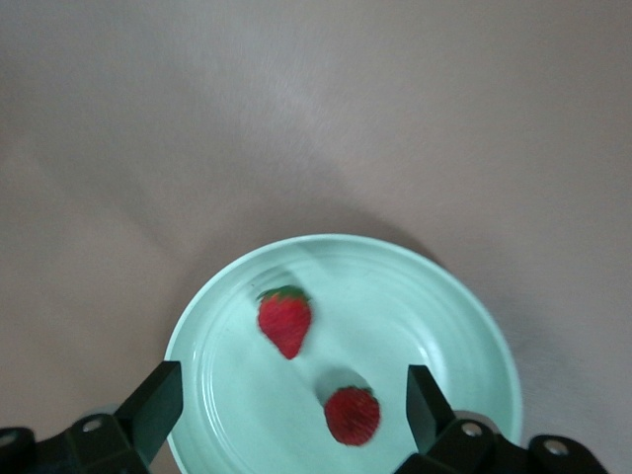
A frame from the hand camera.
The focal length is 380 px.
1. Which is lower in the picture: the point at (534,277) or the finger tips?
The finger tips are lower in the picture.
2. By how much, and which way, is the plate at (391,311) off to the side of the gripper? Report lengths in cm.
It comes to 5.2 centimeters right.
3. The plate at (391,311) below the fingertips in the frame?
No.
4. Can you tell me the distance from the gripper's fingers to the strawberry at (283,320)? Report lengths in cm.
approx 5.6 centimeters
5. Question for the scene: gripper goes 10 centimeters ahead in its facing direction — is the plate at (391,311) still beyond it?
No.
